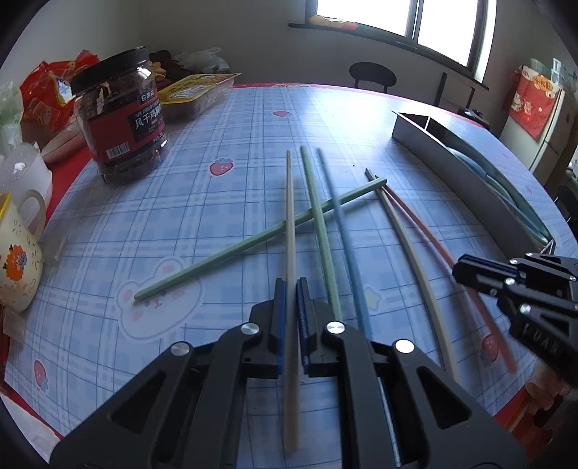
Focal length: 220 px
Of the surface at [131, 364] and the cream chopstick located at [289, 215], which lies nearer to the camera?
The surface at [131, 364].
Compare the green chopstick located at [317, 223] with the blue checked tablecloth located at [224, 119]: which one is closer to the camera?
The green chopstick.
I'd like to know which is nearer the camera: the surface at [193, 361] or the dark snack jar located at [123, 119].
The surface at [193, 361].
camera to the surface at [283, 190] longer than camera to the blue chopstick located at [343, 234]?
Yep.
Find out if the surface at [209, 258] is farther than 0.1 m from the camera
Yep.
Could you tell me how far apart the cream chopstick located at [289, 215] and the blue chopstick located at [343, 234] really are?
0.041 m.
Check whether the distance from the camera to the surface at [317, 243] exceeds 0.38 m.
Nope.
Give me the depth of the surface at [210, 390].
0.048 m.
